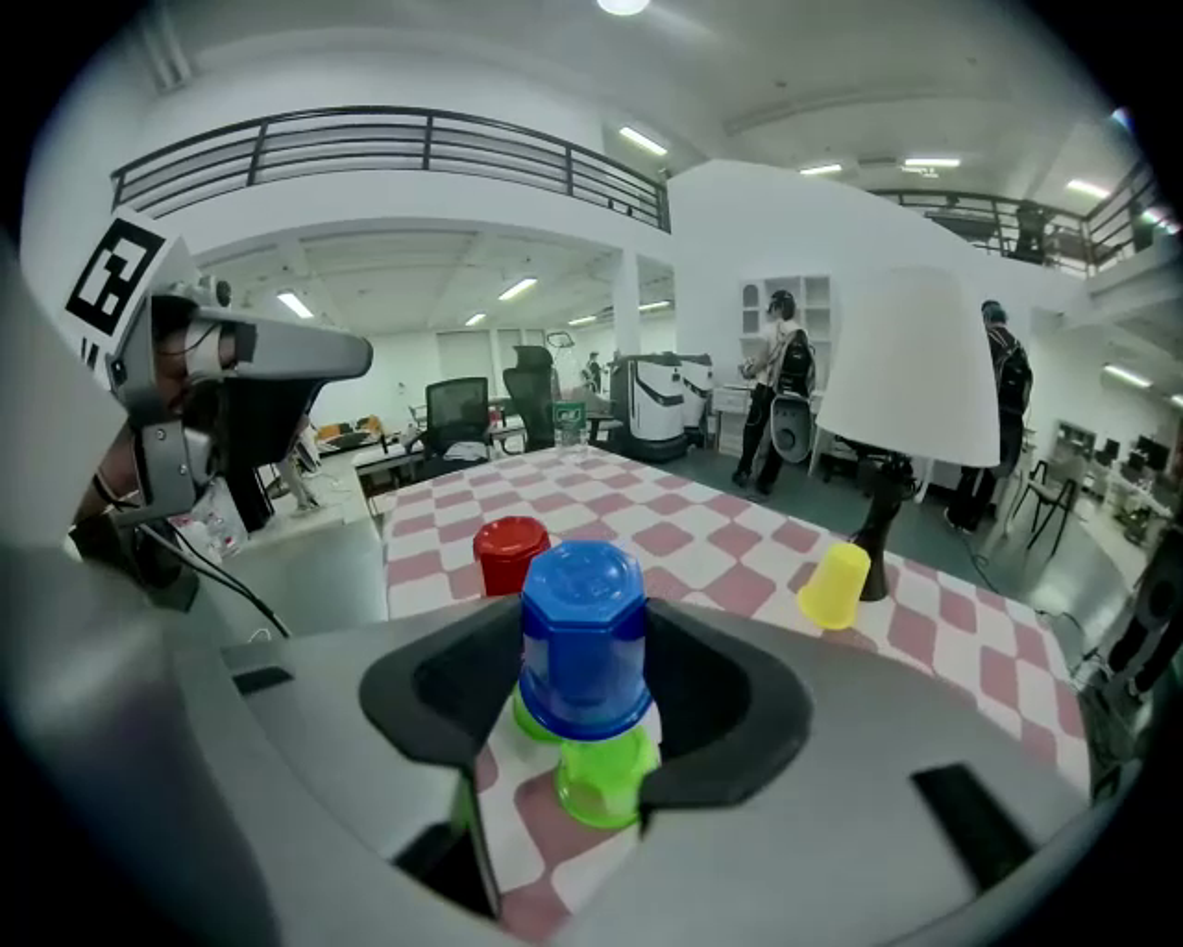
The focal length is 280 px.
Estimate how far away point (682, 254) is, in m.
3.07
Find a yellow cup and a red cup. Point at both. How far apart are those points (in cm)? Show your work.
Yellow cup: pixel (827, 600), depth ≈ 22.4 cm
Red cup: pixel (507, 544), depth ≈ 16.7 cm
Difference across the image ≈ 31.9 cm
Depth difference = 22.4 - 16.7 = 5.7 cm
Straight-line distance = √(difference across the image² + depth difference²) = √(31.9² + 5.7²) = 32.4 cm
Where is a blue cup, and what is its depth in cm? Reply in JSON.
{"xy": [581, 679], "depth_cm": 7.5}
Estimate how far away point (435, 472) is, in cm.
169.2
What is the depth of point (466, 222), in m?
1.88
